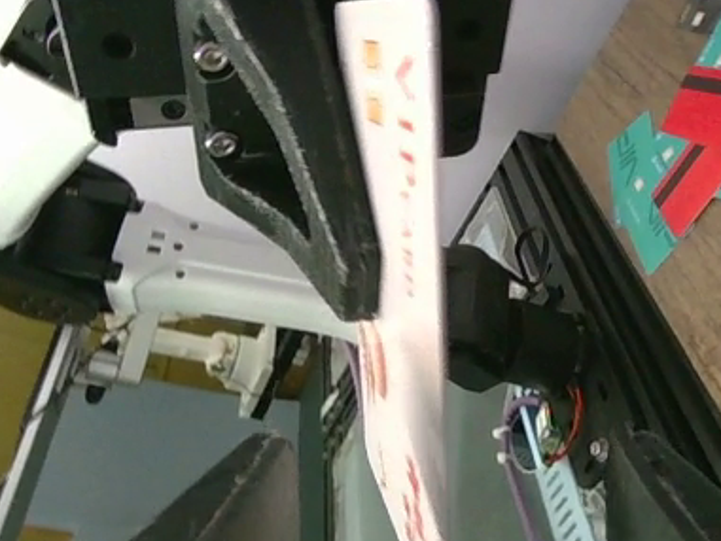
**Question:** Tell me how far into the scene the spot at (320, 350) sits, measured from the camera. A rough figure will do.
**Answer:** 135 centimetres.

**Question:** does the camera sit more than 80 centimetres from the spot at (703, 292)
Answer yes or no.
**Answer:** No.

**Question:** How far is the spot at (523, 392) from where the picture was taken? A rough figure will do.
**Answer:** 63 centimetres.

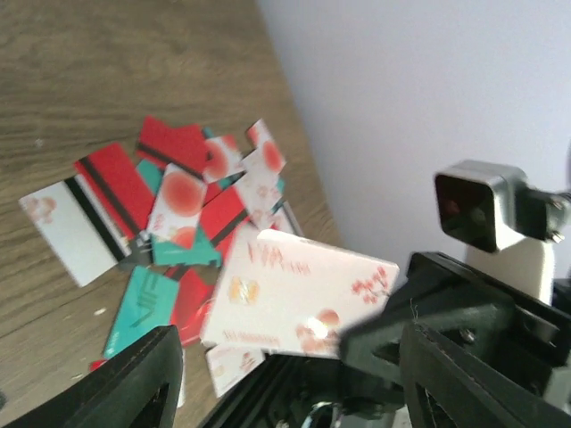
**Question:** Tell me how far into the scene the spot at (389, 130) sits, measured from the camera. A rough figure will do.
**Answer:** 65 centimetres.

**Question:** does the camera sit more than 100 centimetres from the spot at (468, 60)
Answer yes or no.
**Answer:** No.

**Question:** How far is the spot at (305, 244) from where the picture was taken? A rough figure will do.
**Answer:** 15 centimetres.

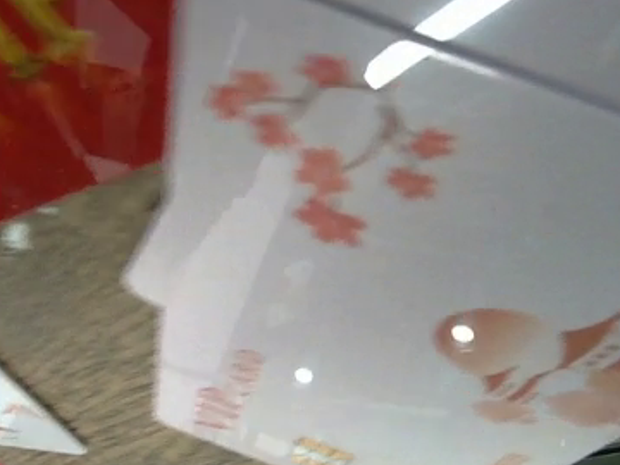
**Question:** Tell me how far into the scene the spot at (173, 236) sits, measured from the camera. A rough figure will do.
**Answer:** 7 centimetres.

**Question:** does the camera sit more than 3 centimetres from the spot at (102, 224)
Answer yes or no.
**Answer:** Yes.

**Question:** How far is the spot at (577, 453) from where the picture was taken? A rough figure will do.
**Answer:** 8 centimetres.

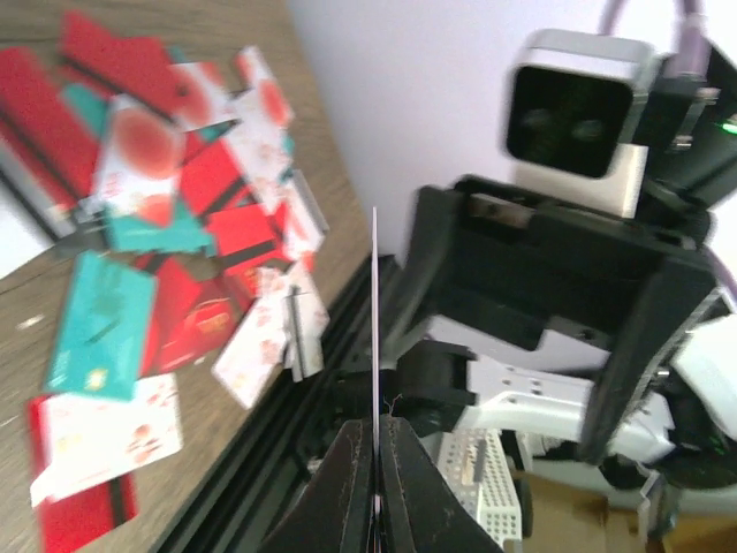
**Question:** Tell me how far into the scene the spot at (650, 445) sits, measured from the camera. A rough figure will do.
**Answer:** 41 centimetres.

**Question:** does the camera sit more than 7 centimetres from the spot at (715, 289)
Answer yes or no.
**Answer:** Yes.

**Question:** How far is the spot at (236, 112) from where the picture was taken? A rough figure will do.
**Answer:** 44 centimetres.

